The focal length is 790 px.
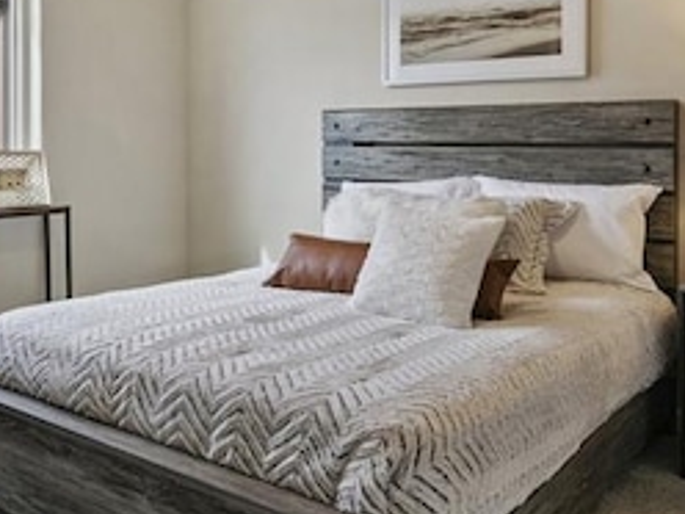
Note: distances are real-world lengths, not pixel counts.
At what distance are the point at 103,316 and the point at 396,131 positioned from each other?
6.33 feet

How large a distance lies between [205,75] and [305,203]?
1054 millimetres

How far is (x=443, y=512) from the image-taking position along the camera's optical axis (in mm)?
1709

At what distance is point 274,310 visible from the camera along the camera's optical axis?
2.58 metres

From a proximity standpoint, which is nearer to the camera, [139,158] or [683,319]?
[683,319]

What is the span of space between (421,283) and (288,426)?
35.6 inches

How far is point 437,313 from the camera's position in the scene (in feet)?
8.24

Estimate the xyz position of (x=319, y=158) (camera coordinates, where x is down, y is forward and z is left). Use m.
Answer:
(-0.54, 4.25, 0.15)

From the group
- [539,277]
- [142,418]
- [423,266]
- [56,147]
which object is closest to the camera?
[142,418]

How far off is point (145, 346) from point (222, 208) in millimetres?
2615

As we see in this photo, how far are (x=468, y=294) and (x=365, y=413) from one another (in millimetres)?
881

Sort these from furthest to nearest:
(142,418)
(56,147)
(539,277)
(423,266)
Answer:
(56,147) → (539,277) → (423,266) → (142,418)

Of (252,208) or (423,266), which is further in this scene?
(252,208)

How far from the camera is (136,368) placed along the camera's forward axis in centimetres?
203

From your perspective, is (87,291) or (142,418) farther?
(87,291)

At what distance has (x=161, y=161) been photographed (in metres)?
4.62

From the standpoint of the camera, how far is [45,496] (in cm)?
220

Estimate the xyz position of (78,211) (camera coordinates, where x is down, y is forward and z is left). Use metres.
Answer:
(-0.25, 4.18, 1.45)

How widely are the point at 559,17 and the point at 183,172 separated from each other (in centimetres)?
237

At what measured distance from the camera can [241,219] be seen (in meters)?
4.61

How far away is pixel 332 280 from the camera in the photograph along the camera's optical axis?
295 centimetres

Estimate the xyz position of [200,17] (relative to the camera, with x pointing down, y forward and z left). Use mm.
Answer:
(-1455, 4609, 874)

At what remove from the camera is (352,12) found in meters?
4.04
